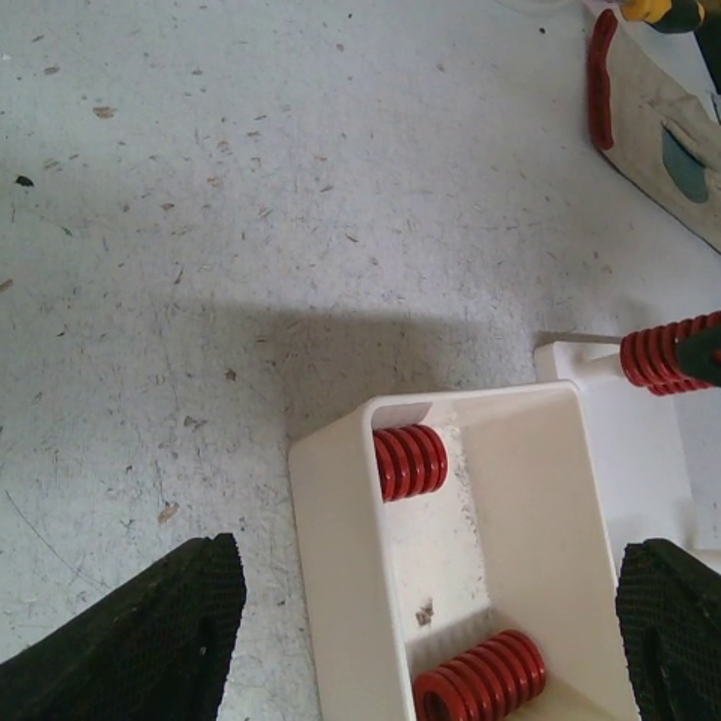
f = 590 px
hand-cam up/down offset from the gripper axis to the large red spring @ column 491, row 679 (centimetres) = down: 14
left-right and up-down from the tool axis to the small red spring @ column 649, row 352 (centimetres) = right: 10 / down: 4
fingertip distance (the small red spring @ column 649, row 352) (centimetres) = 22
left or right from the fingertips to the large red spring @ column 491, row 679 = right
